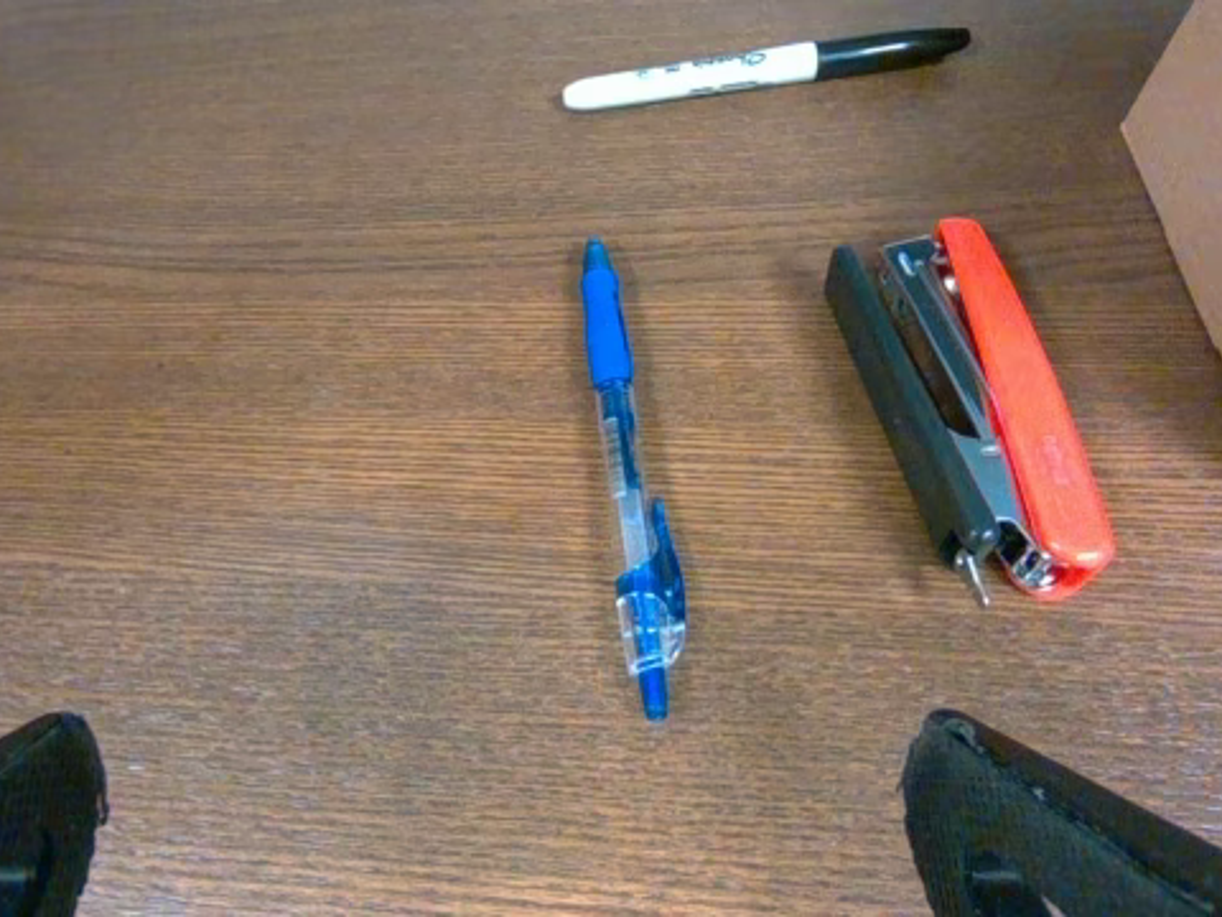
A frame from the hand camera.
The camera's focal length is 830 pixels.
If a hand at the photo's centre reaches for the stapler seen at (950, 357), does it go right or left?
right
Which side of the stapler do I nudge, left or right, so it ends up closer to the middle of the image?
right
